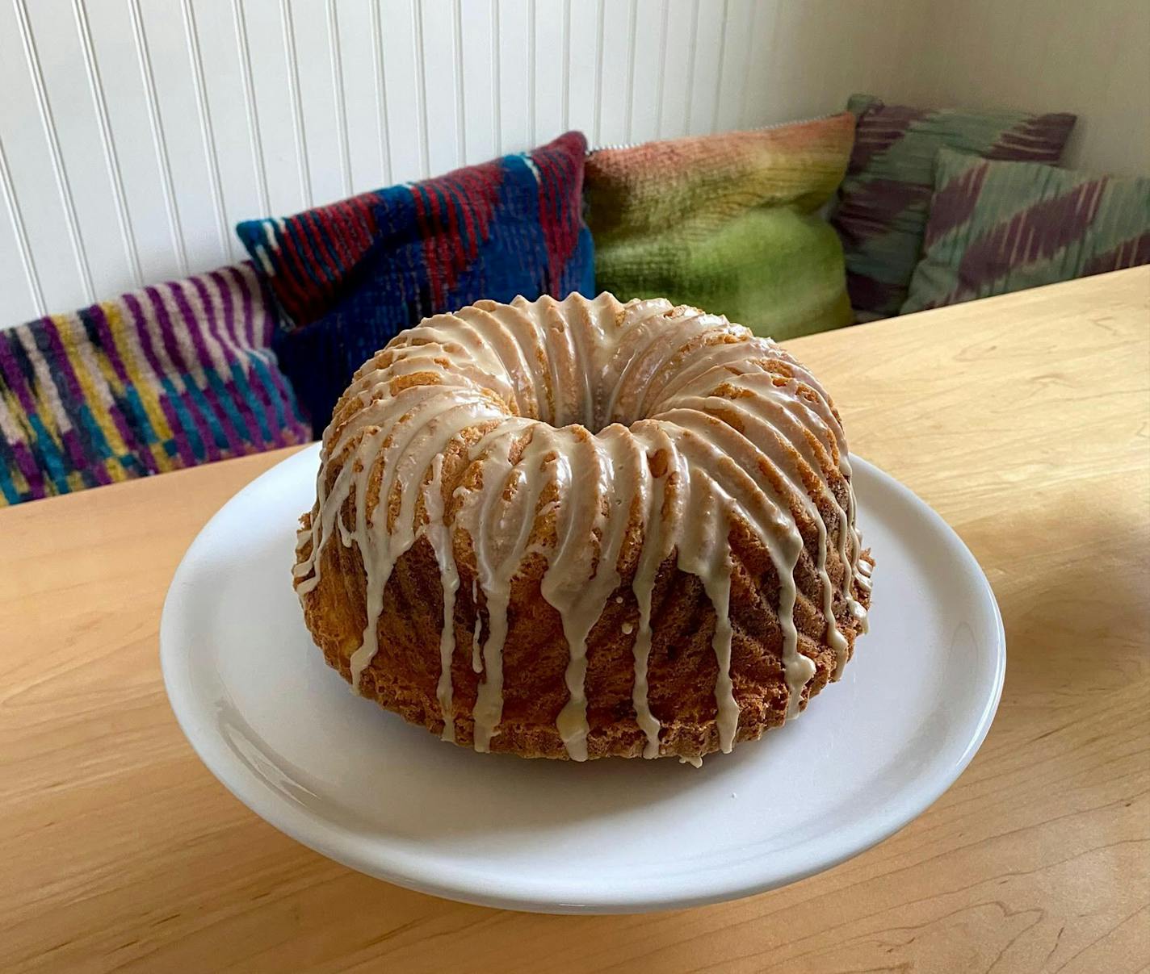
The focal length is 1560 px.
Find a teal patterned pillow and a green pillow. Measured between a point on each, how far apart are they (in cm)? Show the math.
Teal patterned pillow: at (911, 184), depth ≈ 260.5 cm
Green pillow: at (727, 225), depth ≈ 241.7 cm
Offset in the image plane ≈ 34.0 cm
Depth offset = 260.5 - 241.7 = 18.8 cm
Total distance = √(offset in the image plane² + depth offset²) = √(34.0² + 18.8²) = 38.9 cm
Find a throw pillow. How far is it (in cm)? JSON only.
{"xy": [419, 260], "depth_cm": 206.8}
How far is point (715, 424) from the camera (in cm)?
120.6
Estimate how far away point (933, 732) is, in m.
1.18
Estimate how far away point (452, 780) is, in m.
1.18
